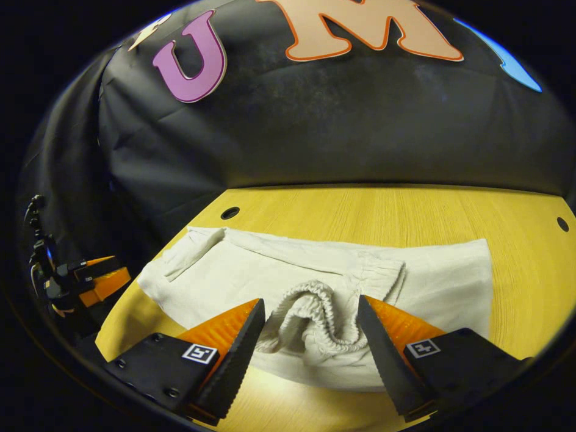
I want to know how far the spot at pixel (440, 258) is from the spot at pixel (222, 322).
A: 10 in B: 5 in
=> A
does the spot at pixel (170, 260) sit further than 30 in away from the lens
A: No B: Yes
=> A
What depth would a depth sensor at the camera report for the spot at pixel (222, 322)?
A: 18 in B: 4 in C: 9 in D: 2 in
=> B
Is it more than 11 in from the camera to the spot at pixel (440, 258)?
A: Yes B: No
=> B
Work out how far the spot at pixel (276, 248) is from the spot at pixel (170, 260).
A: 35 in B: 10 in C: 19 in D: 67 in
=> B
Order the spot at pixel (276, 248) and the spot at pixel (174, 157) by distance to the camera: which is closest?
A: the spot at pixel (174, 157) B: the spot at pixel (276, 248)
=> B
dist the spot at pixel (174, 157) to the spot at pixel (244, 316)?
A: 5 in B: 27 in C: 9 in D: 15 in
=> B
